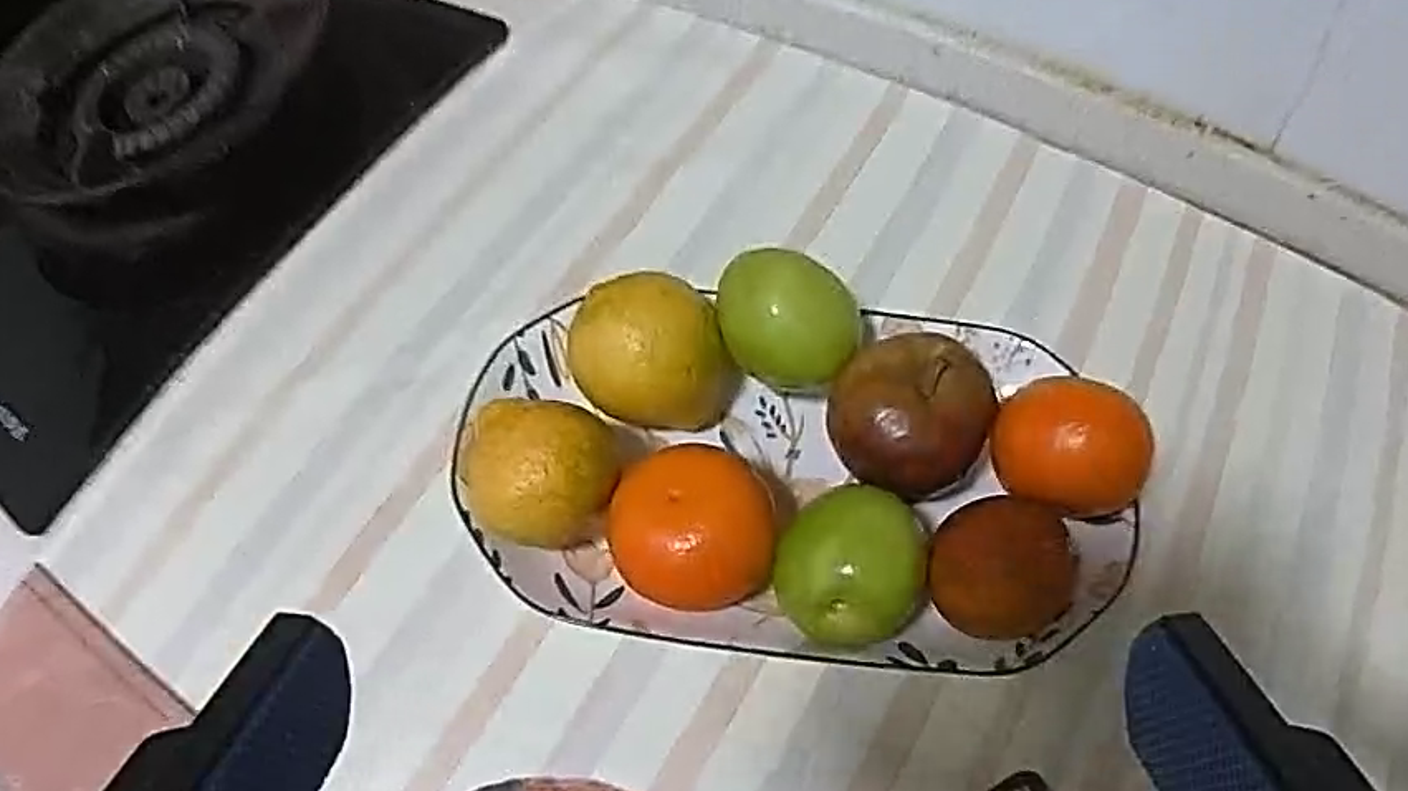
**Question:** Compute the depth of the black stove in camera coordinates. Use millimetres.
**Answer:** The black stove appears at a camera distance of 491 mm.

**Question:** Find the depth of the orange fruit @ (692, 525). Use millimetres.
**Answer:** In this image, the depth of the orange fruit @ (692, 525) is roughly 355 mm.

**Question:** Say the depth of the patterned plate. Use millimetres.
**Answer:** In camera coordinates, the patterned plate has a depth of 433 mm.

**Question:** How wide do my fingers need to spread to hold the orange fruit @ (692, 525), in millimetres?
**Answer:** The width across the orange fruit @ (692, 525) works out to 61 mm.

